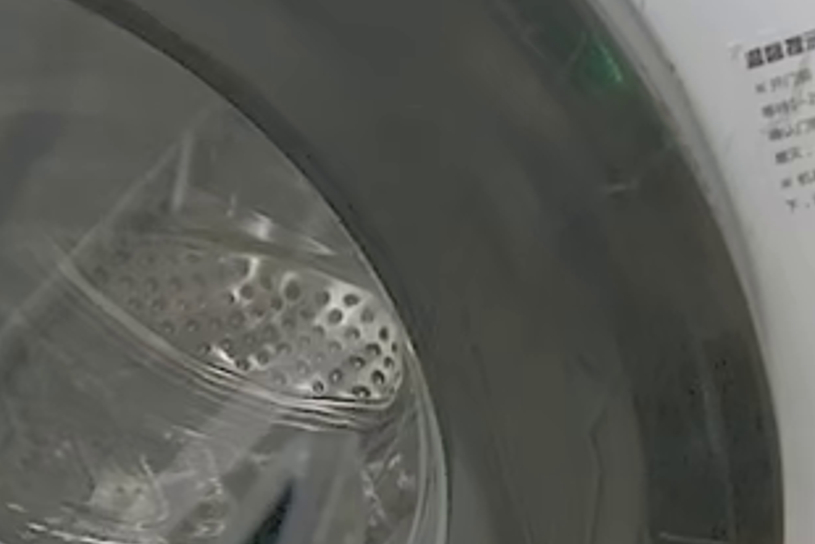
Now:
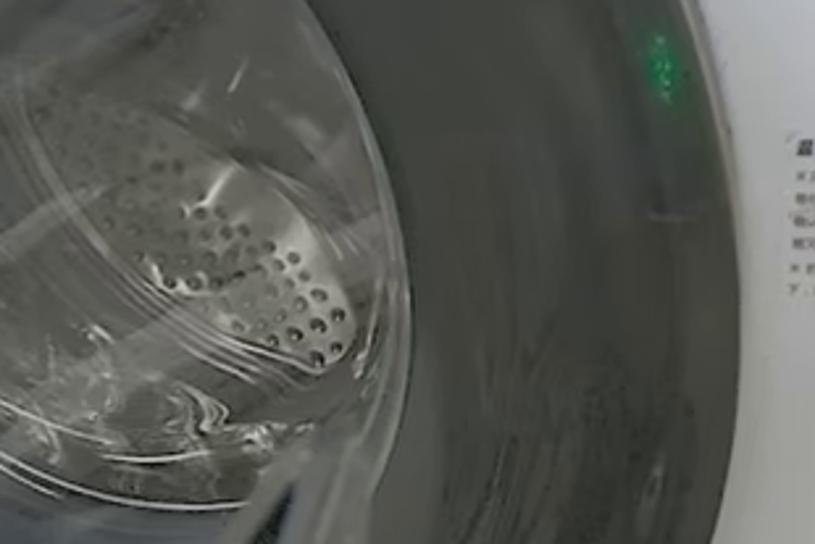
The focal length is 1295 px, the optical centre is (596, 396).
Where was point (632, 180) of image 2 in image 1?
[581, 154]
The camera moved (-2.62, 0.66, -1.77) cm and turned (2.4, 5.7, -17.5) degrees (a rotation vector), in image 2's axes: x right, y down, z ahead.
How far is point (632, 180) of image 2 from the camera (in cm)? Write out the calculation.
In image 1: (581, 154)
Lens distortion: small
Without the rotation = (581, 154) rotated by (-2.4, -5.7, 17.5) degrees = (519, 195)
Shift in x = 519 − 632 = -113 px
Pixels from centre = 519 − 596 = -77 px
Depth = (focal length × move right − pixels from centre × move ahead) ÷ shift = (1295 × (-2.62) − (-77) × (-1.77)) ÷ (-113) = (-3392.9 − 136.29) ÷ (-113) = -3529.19 ÷ (-113) = 31.2 cm
